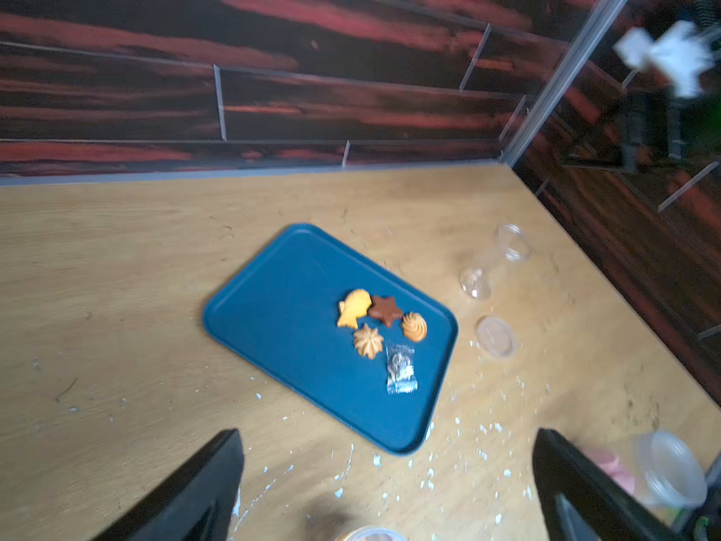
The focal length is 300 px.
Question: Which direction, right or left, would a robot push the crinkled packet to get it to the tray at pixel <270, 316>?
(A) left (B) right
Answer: A

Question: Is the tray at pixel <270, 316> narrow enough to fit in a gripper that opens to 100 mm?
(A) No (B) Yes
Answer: A

